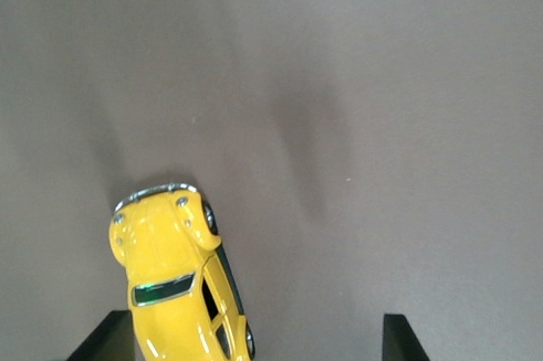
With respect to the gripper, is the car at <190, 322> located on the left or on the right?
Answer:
Left
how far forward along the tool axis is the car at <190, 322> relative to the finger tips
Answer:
0.7 in
